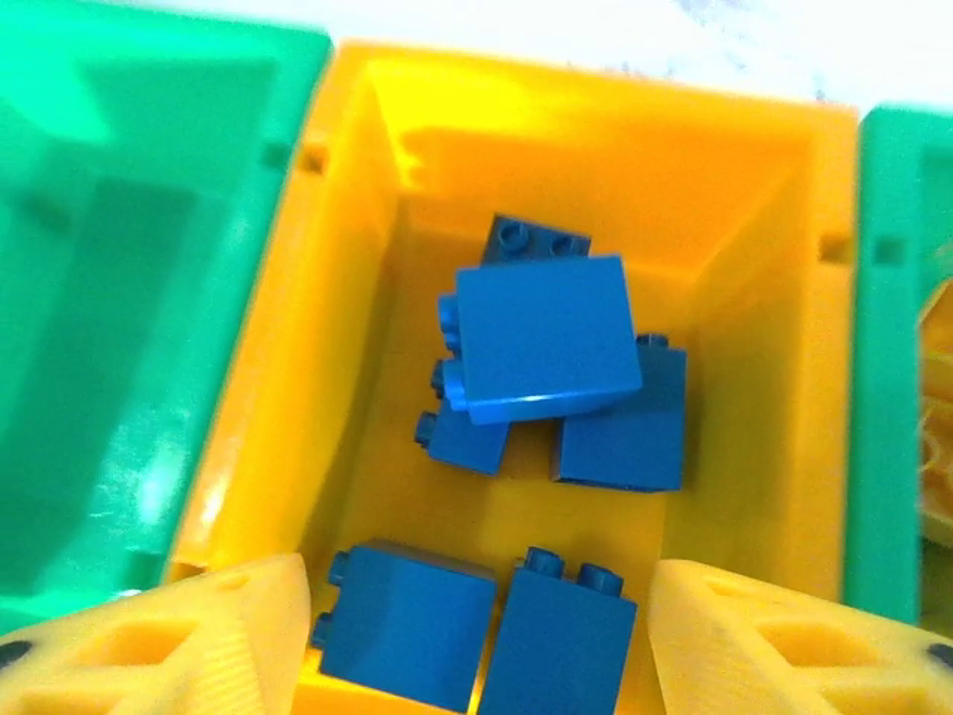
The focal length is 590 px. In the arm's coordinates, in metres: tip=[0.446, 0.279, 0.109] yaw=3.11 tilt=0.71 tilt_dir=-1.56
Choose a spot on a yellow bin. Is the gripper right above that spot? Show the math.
Yellow bin: at (358, 283)
Going straight down, the gripper lands at: (489, 566)
Error right in the picture ≈ -0.034 m
Error up in the picture ≈ 0.071 m
Picture right, in the arm's axes = (cos(yaw), sin(yaw)) = (cos(3.11), sin(3.11)) = (-1.000, 0.032)
Picture up, in the arm's axes = (-sin(yaw), cos(yaw)) = (-0.032, -1.000)
Move = error right × picture right + error up × picture up = -0.034 × (-1.000, 0.032) + 0.071 × (-0.032, -1.000) = (0.032, -0.072) m
New position = tip + move = (0.446, 0.279) + (0.032, -0.072) = (0.478, 0.207) m
Distance to move = √(0.032² + (-0.072)²) = 0.079 m
Lined up (within 0.02 m)? 0.079 ≥ 0.02, so no
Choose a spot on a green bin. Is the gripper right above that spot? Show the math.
Green bin: at (119, 298)
Going straight down, the gripper lands at: (489, 566)
Error right in the picture ≈ -0.129 m
Error up in the picture ≈ 0.085 m
Picture right, in the arm's axes = (cos(yaw), sin(yaw)) = (cos(3.11), sin(3.11)) = (-1.000, 0.032)
Picture up, in the arm's axes = (-sin(yaw), cos(yaw)) = (-0.032, -1.000)
Move = error right × picture right + error up × picture up = -0.129 × (-1.000, 0.032) + 0.085 × (-0.032, -1.000) = (0.126, -0.089) m
New position = tip + move = (0.446, 0.279) + (0.126, -0.089) = (0.572, 0.190) m
Distance to move = √(0.126² + (-0.089)²) = 0.154 m
Lined up (within 0.02 m)? 0.154 ≥ 0.02, so no
